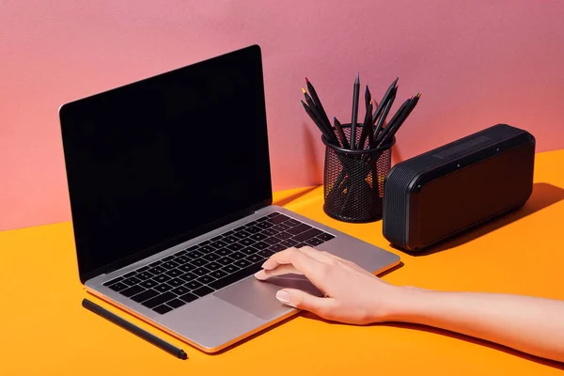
what depth is the stylus pen near [134, 329] at
a) 2.29 meters
b) 1.59 meters
Answer:
b
I want to know how far the laptop near [186, 203] is from the camera.
a) 1.77 meters
b) 3.70 meters
c) 0.84 meters
d) 0.40 meters
Answer:
a
Could you estimate how far the pencil holder near [355, 180] is from the camera?
a) 1.09 meters
b) 0.64 meters
c) 0.38 meters
d) 1.83 meters
Answer:
d
